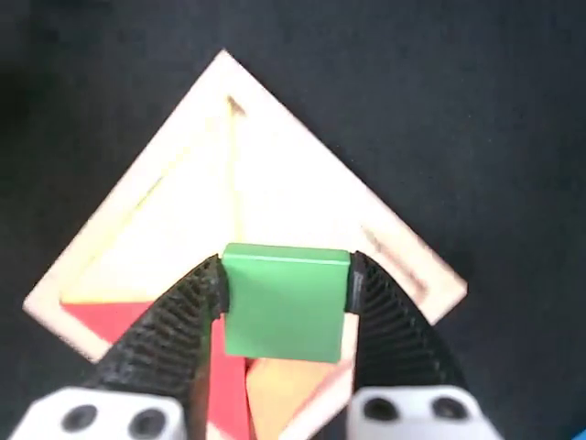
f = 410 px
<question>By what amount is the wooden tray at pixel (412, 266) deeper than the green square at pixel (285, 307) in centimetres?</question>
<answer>3.3</answer>
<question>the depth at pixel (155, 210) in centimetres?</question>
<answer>15.4</answer>
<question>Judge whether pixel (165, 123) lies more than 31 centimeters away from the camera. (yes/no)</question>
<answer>No.</answer>
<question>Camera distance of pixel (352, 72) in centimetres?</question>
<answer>14.9</answer>
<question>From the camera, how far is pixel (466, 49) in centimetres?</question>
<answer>14.8</answer>
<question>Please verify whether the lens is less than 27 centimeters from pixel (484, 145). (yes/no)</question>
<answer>Yes.</answer>
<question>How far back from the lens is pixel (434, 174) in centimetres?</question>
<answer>15.8</answer>
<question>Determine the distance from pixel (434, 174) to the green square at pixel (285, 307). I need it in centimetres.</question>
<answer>7.8</answer>
